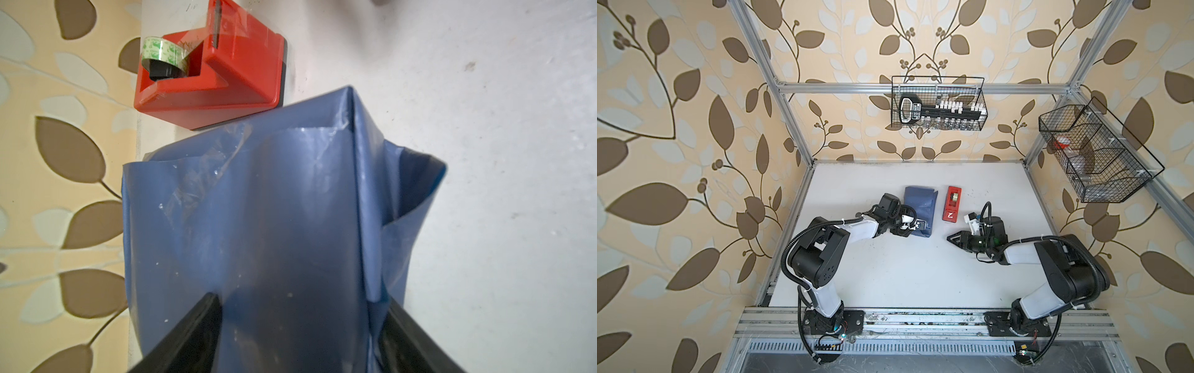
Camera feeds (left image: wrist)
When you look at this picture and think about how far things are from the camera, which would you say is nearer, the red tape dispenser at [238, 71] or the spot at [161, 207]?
the spot at [161, 207]
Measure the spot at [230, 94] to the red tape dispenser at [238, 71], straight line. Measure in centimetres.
about 2.6 cm
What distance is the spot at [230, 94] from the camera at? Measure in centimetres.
about 17.6 cm
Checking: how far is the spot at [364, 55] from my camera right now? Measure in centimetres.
about 14.4 cm
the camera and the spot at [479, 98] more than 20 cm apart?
no
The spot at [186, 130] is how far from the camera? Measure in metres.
about 0.283 m
